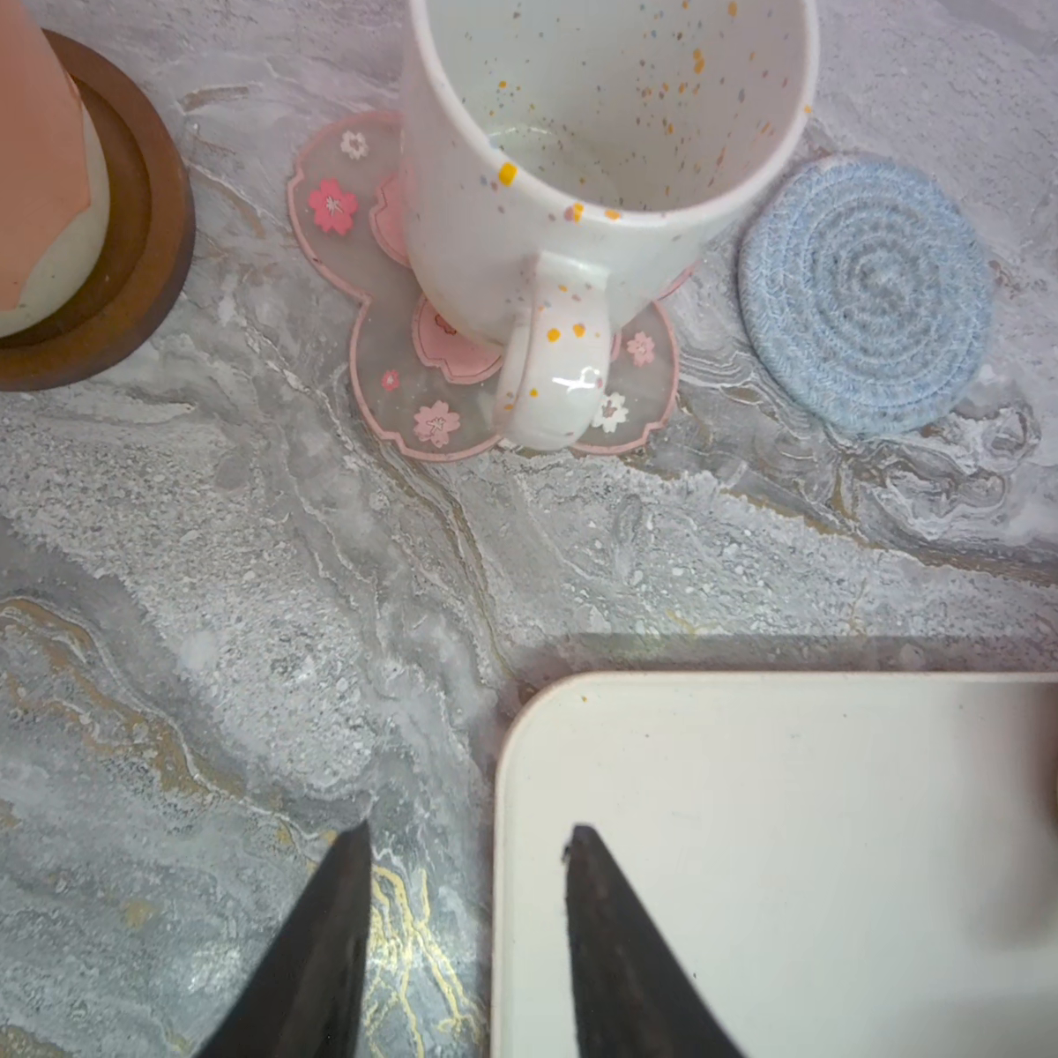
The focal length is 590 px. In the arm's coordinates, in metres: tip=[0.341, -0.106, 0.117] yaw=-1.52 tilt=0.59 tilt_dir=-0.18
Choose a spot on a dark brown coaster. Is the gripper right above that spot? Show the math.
Dark brown coaster: pixel (143, 231)
Where the gripper would land: (416, 718)
Gap right in the picture ≈ -0.090 m
Gap up in the picture ≈ 0.148 m
Picture right, in the arm's axes = (cos(yaw), sin(yaw)) = (cos(-1.52), sin(-1.52)) = (0.051, -0.999)
Picture up, in the arm's axes = (-sin(yaw), cos(yaw)) = (0.999, 0.051)
Move = gap right × picture right + gap up × picture up = -0.090 × (0.051, -0.999) + 0.148 × (0.999, 0.051) = (0.143, 0.097) m
Target = tip + move = (0.341, -0.106) + (0.143, 0.097) = (0.484, -0.009) m
Distance to move = √(0.143² + 0.097²) = 0.173 m
Lined up (within 0.02 m)? 0.173 ≥ 0.02, so no
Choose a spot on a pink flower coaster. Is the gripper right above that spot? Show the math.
Pink flower coaster: pixel (425, 403)
Where the gripper would land: (416, 718)
Gap right in the picture ≈ 0.002 m
Gap up in the picture ≈ 0.100 m
Picture right, in the arm's axes = (cos(yaw), sin(yaw)) = (cos(-1.52), sin(-1.52)) = (0.051, -0.999)
Picture up, in the arm's axes = (-sin(yaw), cos(yaw)) = (0.999, 0.051)
Move = gap right × picture right + gap up × picture up = 0.002 × (0.051, -0.999) + 0.100 × (0.999, 0.051) = (0.100, 0.003) m
Target = tip + move = (0.341, -0.106) + (0.100, 0.003) = (0.441, -0.103) m
Distance to move = √(0.100² + 0.003²) = 0.100 m
Lined up (within 0.02 m)? 0.100 ≥ 0.02, so no
